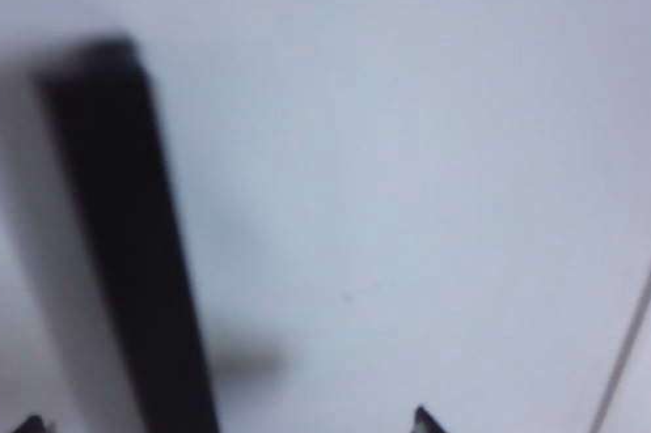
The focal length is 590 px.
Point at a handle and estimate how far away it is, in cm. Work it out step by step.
Location: (134, 270)
Edges: (100, 292), (186, 265)
Apparent size = √((186 − 100)² + (292 − 265)²) = 90 px
Real size ≈ 1.7 cm
Depth = focal length × real size / apparent size = 590 × 1.7 / 90 = 11.1 cm
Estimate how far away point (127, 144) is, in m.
0.095
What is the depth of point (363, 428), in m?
0.144
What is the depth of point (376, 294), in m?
0.119
